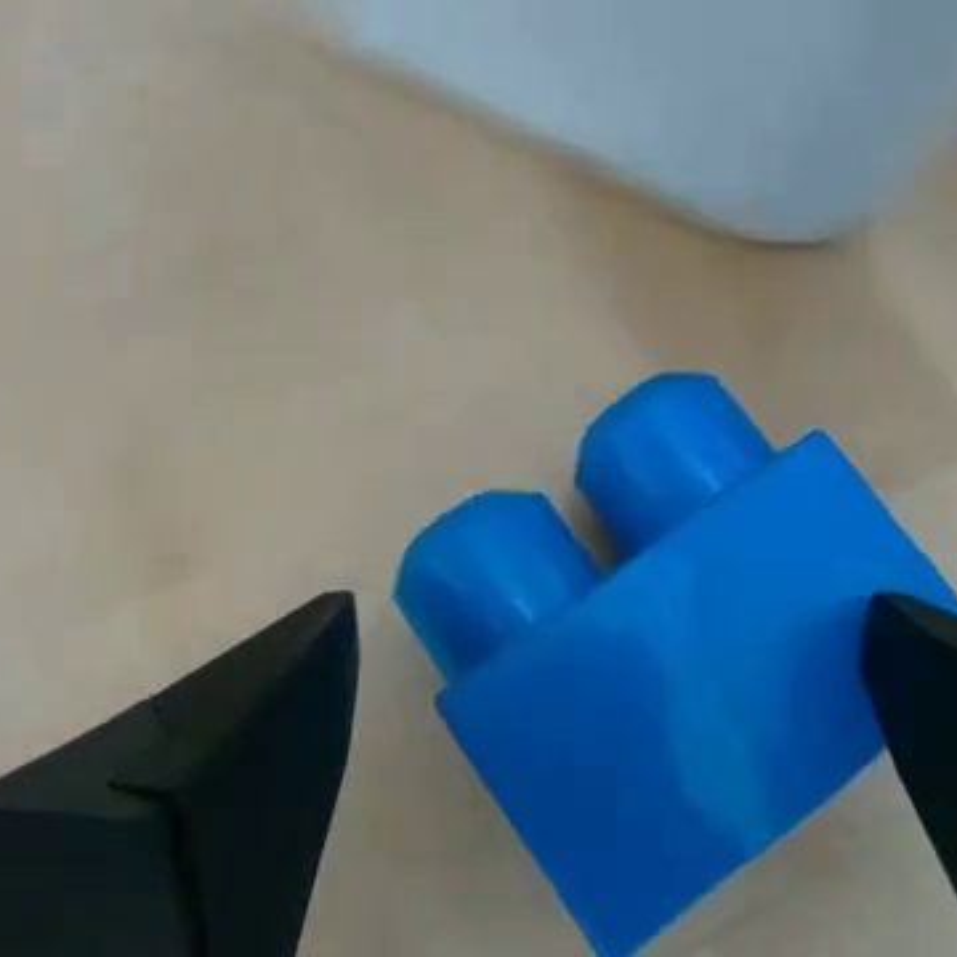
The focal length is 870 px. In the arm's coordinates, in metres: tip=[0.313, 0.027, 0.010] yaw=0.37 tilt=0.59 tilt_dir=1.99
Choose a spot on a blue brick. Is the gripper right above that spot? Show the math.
Blue brick: at (679, 639)
Spot straight below the gripper: (621, 630)
Gap right in the picture ≈ 0.008 m
Gap up in the picture ≈ -0.002 m
Picture right, in the arm's axes = (cos(yaw), sin(yaw)) = (cos(0.37), sin(0.37)) = (0.932, 0.362)
Picture up, in the arm's axes = (-sin(yaw), cos(yaw)) = (-0.362, 0.932)
Move = gap right * picture right + gap up * picture up = 0.008 * (0.932, 0.362) + (-0.002) * (-0.362, 0.932) = (0.008, 0.001) m
Goal = tip + move = (0.313, 0.027) + (0.008, 0.001) = (0.321, 0.028) m
Distance to move = sqrt(0.008^2 + 0.001^2) = 0.008 m
Lined up (within 0.02 m)? 0.008 < 0.02, so yes
